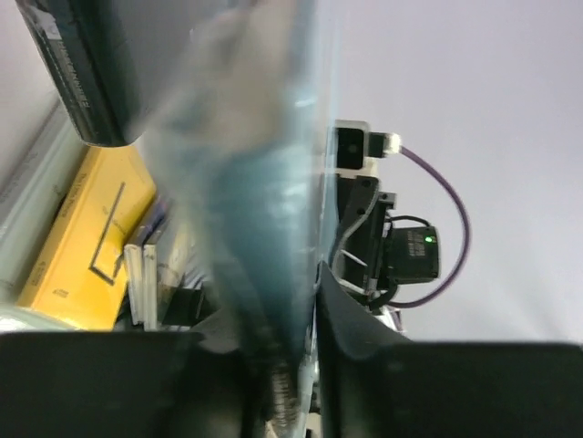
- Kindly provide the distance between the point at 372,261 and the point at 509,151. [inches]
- Best guess: 26.0 inches.
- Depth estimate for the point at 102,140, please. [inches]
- That's 4.2 inches.
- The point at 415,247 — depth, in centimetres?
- Approximately 37.0 centimetres.
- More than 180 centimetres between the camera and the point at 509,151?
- No
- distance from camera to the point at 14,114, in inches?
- That's 12.1 inches.
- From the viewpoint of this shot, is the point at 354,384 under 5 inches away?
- Yes
